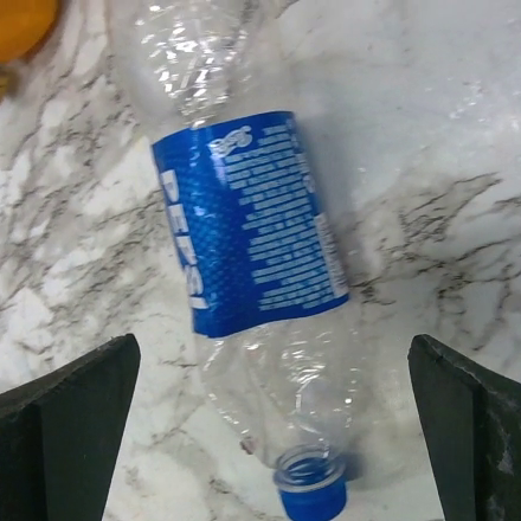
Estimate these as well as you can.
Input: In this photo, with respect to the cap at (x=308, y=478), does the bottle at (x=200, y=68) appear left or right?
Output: left
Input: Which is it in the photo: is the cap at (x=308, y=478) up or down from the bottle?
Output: down
